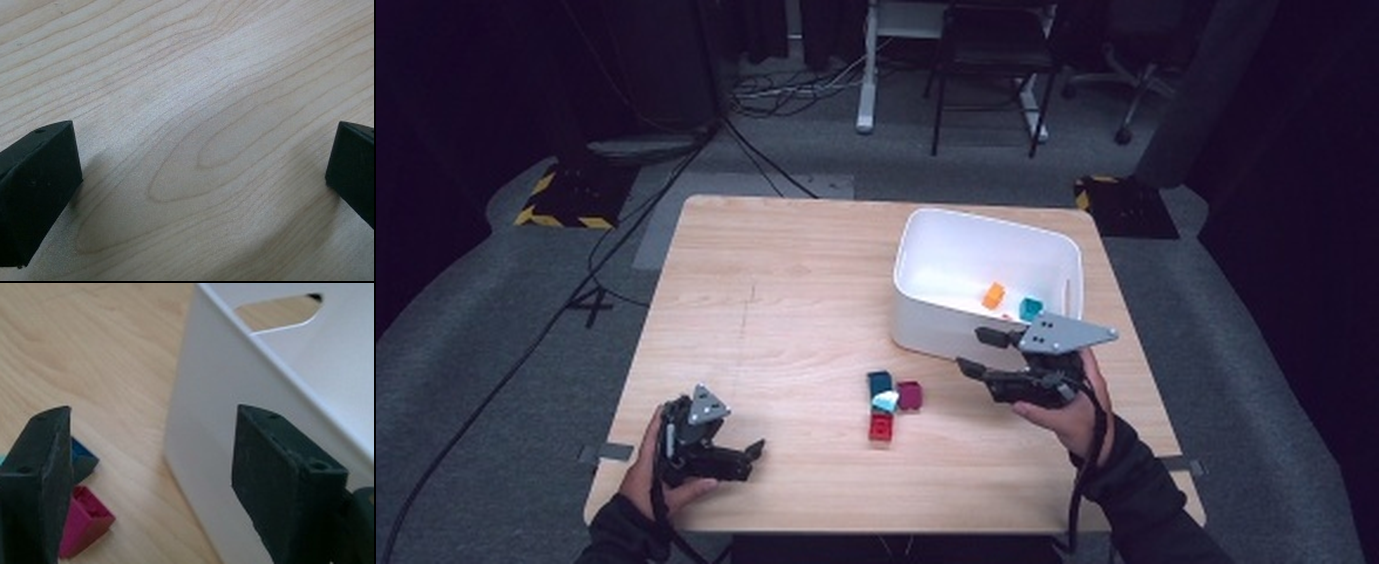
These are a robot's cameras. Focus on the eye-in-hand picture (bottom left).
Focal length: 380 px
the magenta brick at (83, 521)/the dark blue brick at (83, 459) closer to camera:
magenta brick
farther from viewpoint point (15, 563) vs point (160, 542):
point (160, 542)
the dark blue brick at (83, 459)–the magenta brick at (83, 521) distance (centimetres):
5.0
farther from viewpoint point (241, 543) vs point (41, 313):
point (41, 313)
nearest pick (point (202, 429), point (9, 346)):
point (202, 429)
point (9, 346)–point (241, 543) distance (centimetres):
27.3
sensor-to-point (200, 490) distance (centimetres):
23.8
